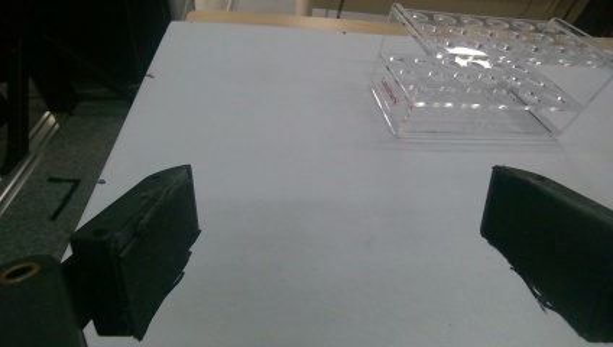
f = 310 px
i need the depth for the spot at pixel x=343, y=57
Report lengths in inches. 13.4 in.
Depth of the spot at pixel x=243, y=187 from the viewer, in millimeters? 195 mm.
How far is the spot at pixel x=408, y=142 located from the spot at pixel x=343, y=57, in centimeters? 14.5 cm.
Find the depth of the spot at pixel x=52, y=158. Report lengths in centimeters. 103.4 cm.
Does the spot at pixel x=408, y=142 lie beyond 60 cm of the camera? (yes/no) No.
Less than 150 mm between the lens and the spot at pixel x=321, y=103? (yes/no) No.
